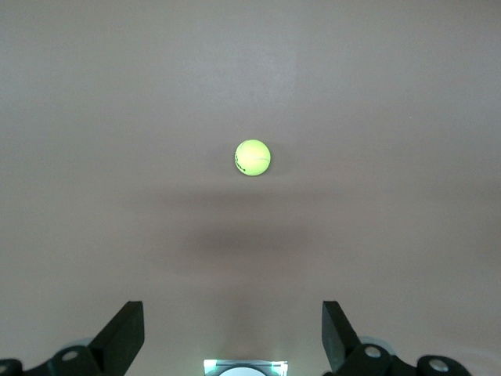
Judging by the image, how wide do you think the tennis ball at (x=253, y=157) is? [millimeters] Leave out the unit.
63

